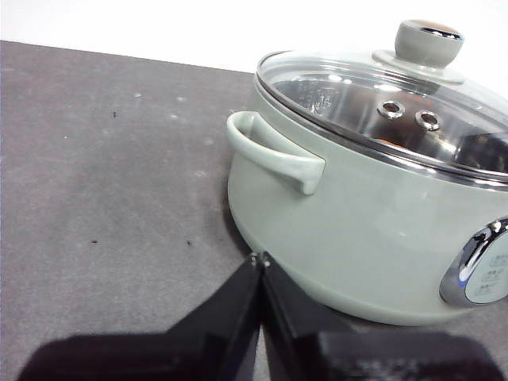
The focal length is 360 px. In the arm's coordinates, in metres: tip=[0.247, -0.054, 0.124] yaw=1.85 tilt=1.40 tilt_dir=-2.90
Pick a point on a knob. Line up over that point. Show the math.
Knob: at (424, 43)
Where the gripper would land: below the picture
Gap right in the picture ~ 0.101 m
Gap up in the picture ~ 0.164 m
Picture right, in the arm's axes = (cos(yaw), sin(yaw)) = (cos(1.85), sin(1.85)) = (-0.276, 0.961)
Picture up, in the arm's axes = (-sin(yaw), cos(yaw)) = (-0.961, -0.276)
Move = gap right * picture right + gap up * picture up = 0.101 * (-0.276, 0.961) + 0.164 * (-0.961, -0.276) = (-0.185, 0.052) m
New position = tip + move = (0.247, -0.054) + (-0.185, 0.052) = (0.062, -0.002) m
Distance to move = sqrt((-0.185)**2 + 0.052**2) = 0.192 m
Lined up already (within 0.02 m)? 0.192 >= 0.02, so no
